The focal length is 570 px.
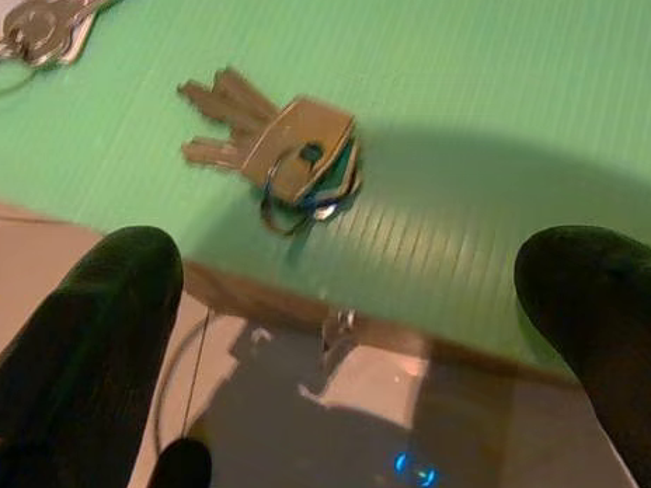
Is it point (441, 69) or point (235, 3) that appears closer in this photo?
point (441, 69)

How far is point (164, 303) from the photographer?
9.2cm

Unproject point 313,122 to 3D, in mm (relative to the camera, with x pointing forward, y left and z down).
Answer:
(123, 3, -27)

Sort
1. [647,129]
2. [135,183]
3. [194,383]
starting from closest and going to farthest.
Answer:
1. [647,129]
2. [135,183]
3. [194,383]

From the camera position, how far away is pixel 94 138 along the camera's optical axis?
0.145 meters

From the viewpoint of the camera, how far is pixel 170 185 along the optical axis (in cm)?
13.4

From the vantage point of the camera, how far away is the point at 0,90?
0.159 meters

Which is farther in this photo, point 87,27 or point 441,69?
point 87,27

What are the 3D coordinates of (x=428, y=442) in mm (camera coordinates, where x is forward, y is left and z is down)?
(578, -104, 201)

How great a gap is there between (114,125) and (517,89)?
100 millimetres

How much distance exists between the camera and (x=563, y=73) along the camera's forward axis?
0.123 m

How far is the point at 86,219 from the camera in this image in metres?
0.137

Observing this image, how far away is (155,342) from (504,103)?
88mm

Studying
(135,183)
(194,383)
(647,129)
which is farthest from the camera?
(194,383)

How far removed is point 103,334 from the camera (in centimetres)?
6.8

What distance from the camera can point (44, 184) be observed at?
14.4 cm

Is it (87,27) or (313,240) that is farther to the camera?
(87,27)

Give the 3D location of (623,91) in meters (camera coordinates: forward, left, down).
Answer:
(0.118, -0.063, -0.032)

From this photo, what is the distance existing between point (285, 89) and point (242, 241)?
0.131 feet

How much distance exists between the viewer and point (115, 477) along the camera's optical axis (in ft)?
0.235

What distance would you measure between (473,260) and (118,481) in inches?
2.92

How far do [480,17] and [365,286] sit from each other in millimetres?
71
